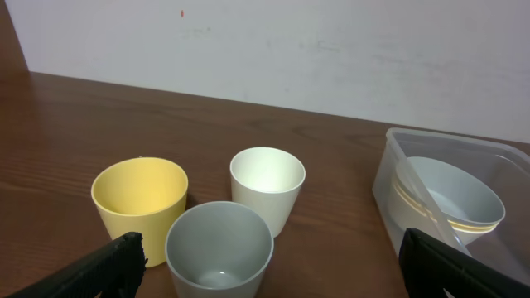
(1) how far left-right is the yellow cup @ (141, 186) relative to the hand
Solution: left 12.7 cm
(2) How far should you strafe to line up with the grey cup @ (219, 240)?
Solution: left 4.2 cm
(3) The yellow cup @ (141, 186): how far in front of the fingers, along the direction the hand points?
Solution: 15.4 cm
